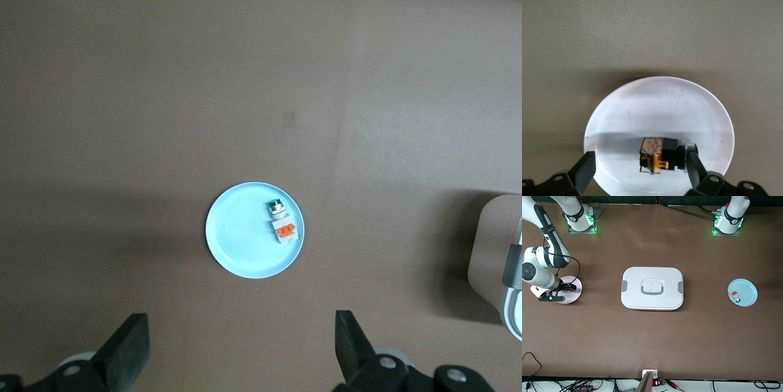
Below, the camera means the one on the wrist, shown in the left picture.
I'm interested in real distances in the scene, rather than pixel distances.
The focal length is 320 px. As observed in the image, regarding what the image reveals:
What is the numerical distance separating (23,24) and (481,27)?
81.4 centimetres

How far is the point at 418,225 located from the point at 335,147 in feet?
0.712

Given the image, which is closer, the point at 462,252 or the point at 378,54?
the point at 378,54

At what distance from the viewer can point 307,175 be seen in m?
0.590

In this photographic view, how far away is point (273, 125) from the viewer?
0.579m

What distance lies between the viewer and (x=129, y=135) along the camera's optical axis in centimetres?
58.8

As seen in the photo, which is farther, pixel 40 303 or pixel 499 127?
pixel 40 303

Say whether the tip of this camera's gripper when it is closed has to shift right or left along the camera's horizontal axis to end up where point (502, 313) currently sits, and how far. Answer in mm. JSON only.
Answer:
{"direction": "right", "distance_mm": 369}

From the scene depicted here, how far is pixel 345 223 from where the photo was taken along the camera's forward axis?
600 mm

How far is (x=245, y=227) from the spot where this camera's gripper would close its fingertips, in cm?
43.8

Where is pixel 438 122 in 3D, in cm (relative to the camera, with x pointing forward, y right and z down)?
(57.1, 31.8, -13.9)

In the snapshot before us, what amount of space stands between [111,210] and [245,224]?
26.0cm

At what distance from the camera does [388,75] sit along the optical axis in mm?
563

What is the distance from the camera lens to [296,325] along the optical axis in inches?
24.76

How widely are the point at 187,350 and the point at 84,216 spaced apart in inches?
13.32

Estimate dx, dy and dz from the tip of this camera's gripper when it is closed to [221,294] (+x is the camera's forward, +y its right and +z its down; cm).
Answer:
(46.0, -7.3, 12.5)

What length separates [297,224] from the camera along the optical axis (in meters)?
0.592

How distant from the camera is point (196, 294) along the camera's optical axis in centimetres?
62.5

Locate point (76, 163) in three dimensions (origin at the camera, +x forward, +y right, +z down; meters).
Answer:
(0.597, -0.357, -0.068)

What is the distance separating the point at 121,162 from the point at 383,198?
19.58 inches

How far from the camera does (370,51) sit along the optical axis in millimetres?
558

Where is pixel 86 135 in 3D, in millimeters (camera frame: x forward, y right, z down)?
(589, -334, -119)

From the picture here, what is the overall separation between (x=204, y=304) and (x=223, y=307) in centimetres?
3.8

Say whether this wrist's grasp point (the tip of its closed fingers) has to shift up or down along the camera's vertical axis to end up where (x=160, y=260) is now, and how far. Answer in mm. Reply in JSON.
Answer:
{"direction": "down", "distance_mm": 56}
